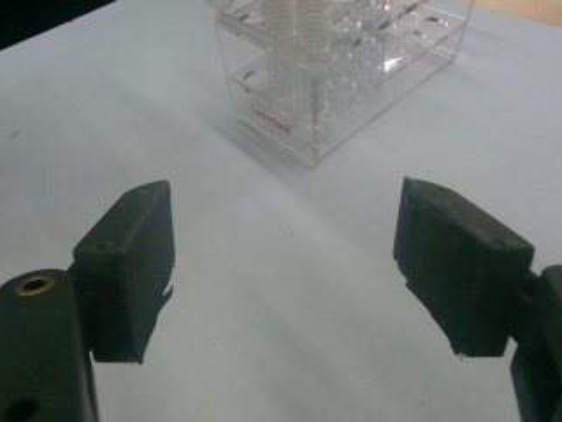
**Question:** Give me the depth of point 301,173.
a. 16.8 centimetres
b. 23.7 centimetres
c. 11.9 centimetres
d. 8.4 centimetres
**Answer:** b

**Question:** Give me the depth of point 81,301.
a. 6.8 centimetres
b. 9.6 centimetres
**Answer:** a

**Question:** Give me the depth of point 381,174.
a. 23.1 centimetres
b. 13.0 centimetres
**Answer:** a

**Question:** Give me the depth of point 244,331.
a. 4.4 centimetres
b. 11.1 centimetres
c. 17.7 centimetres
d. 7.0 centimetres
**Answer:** c

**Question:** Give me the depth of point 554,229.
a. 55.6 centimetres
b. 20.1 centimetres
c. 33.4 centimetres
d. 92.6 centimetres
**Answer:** b

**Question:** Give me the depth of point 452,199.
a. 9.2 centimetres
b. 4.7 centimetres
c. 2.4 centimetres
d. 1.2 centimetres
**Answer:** a

